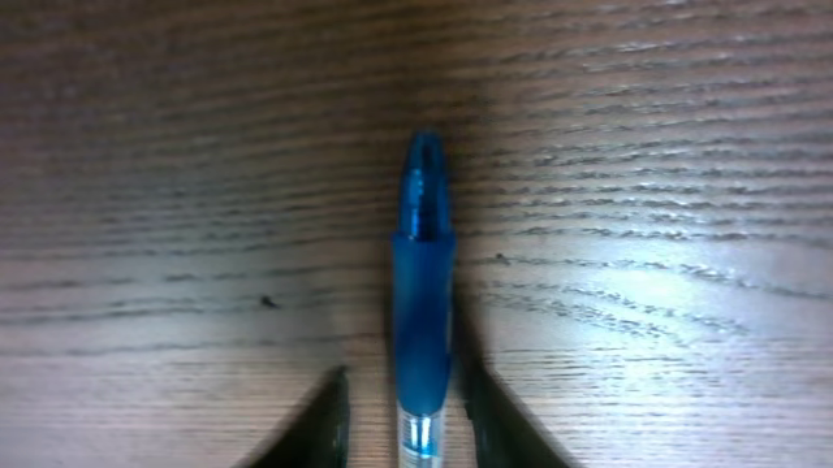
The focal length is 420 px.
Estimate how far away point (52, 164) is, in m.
0.083
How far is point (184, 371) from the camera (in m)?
0.106
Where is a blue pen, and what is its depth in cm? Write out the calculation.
Pixel: (423, 238)
Opposite edges: (393, 300), (449, 300)
Size in pixels = 449 − 393 = 56 px
True size ≈ 1.0 cm
Distance = focal length × true size ÷ size in pixels = 420 × 1.0 ÷ 56 = 7.5 cm
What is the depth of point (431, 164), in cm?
6.8
